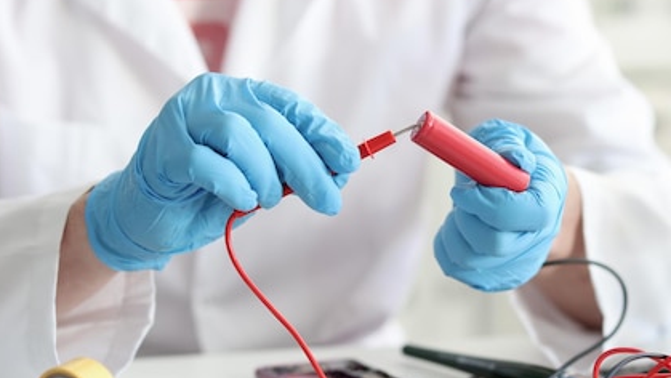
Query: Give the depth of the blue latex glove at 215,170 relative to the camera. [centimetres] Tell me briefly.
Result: Depth: 106.6cm.
